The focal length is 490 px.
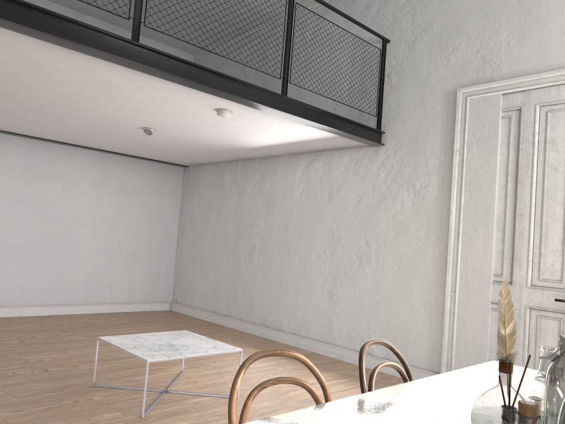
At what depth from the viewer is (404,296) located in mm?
5093

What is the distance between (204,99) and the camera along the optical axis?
166 inches

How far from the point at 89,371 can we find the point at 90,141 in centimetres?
349

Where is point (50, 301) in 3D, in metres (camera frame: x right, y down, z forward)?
(-3.32, 1.22, 7.00)

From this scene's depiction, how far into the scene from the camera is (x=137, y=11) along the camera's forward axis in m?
3.44

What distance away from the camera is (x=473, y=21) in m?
4.83

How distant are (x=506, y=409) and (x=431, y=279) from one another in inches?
154

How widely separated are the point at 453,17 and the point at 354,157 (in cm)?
178

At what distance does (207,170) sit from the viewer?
26.0 feet

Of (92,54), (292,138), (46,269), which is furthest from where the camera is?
(46,269)

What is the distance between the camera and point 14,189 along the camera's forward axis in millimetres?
6657

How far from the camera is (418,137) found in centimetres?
515

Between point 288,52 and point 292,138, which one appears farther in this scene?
point 292,138

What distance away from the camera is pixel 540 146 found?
14.1 ft

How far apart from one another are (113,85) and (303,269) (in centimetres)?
323

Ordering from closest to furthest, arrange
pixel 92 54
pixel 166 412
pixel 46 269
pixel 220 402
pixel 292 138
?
pixel 92 54 → pixel 166 412 → pixel 220 402 → pixel 292 138 → pixel 46 269

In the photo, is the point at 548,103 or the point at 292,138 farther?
the point at 292,138

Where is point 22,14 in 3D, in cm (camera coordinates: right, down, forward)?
(-157, -122, 295)

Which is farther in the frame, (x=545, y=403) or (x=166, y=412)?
(x=166, y=412)

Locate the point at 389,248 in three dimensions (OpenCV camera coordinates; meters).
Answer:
(1.16, 0.35, 5.28)

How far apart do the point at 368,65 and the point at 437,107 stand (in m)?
0.88

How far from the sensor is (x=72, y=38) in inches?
124

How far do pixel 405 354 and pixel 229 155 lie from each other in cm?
360
